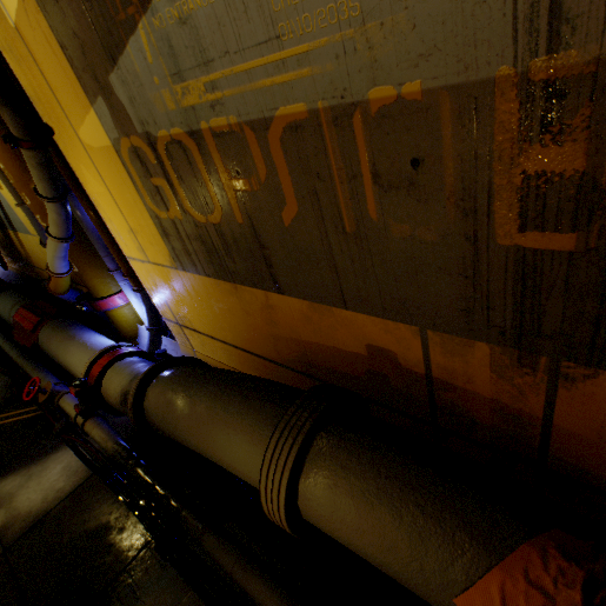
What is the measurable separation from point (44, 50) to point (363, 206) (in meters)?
3.38

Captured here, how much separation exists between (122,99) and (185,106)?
0.82 metres

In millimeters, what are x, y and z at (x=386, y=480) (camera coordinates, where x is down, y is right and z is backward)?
(936, 444, -1938)

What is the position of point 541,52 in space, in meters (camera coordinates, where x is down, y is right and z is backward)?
(-0.89, 0.85, -1.31)

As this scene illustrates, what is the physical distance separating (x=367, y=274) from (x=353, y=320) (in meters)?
0.51

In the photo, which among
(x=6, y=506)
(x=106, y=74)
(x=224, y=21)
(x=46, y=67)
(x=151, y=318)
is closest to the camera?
(x=224, y=21)

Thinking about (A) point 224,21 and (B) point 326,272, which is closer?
(A) point 224,21

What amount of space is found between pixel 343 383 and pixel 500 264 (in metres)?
2.05

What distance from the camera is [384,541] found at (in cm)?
186

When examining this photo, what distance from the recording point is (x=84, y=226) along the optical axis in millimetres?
5858

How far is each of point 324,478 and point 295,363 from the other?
1.89 m

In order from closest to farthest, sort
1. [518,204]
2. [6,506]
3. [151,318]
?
1. [518,204]
2. [6,506]
3. [151,318]

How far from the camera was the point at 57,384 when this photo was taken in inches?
249

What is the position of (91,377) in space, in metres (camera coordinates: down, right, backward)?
(1.02, -2.87, -5.32)

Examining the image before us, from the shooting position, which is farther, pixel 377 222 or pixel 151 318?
pixel 151 318

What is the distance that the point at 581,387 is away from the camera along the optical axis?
194 centimetres

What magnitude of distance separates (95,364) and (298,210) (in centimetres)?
425

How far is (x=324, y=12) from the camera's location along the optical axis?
1.73 meters

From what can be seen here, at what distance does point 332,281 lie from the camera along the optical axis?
2793mm

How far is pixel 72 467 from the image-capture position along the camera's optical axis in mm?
5105

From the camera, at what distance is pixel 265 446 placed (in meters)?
2.40

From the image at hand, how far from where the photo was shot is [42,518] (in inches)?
180

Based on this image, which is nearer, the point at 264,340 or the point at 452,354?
the point at 452,354
